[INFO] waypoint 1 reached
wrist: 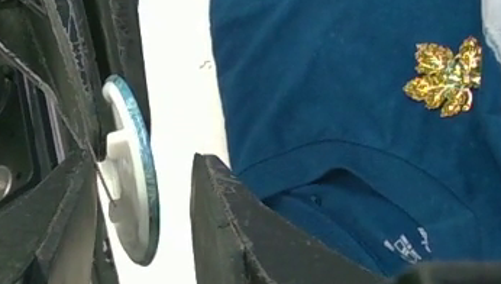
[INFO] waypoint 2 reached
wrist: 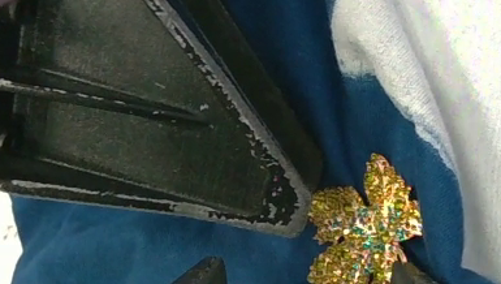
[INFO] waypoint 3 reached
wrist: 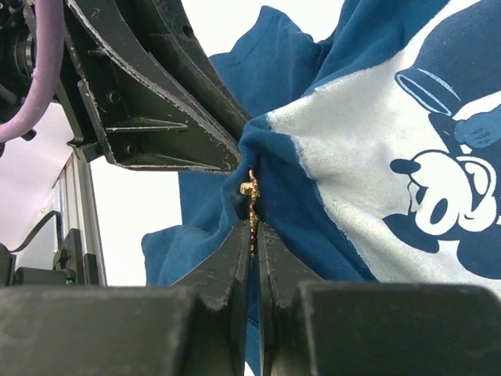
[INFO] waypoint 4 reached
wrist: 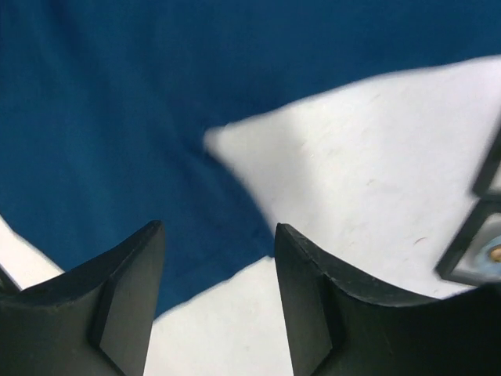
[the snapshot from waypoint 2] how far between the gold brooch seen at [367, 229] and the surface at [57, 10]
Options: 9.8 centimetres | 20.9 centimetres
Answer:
9.8 centimetres
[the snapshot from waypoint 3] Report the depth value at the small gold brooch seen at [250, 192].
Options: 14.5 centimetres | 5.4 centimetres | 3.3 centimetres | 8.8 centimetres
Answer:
14.5 centimetres
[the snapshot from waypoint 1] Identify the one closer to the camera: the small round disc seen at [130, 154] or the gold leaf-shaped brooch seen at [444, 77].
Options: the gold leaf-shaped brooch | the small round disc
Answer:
the small round disc
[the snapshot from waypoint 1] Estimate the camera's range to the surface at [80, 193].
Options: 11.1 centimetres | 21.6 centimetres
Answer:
11.1 centimetres
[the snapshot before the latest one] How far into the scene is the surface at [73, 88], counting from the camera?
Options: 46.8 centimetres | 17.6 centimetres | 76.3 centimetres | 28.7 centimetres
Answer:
17.6 centimetres
